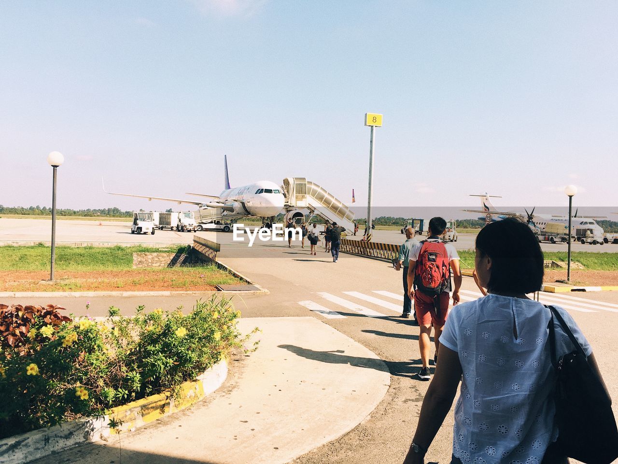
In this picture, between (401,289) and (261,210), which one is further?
(261,210)

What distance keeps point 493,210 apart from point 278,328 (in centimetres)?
6215

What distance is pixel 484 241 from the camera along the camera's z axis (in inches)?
82.0

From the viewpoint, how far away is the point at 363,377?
596cm

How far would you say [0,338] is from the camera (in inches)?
177

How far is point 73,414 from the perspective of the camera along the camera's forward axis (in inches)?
160

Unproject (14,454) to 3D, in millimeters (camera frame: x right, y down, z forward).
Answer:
(-2197, 1656, 3570)

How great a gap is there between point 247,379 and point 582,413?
4.50 m

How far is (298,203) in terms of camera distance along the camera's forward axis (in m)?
43.3

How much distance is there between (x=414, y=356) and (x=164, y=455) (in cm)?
426

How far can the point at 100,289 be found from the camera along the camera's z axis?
12.1 m

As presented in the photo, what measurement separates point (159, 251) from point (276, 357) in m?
24.2

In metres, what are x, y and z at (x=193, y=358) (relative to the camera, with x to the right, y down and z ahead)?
(-1.17, 1.29, 4.87)

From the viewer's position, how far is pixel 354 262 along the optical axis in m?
22.6

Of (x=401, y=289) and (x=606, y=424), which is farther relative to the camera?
(x=401, y=289)

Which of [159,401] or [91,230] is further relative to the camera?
[91,230]

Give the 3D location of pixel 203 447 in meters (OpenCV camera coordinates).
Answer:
(-0.87, 1.78, 3.96)

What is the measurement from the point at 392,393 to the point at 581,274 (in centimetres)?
1764

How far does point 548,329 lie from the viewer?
1.91m

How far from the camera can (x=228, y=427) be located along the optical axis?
4352mm

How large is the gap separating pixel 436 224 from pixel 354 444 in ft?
9.45

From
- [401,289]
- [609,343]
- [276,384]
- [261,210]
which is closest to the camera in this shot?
[276,384]

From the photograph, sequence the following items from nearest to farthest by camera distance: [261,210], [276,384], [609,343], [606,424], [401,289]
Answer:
[606,424] → [276,384] → [609,343] → [401,289] → [261,210]
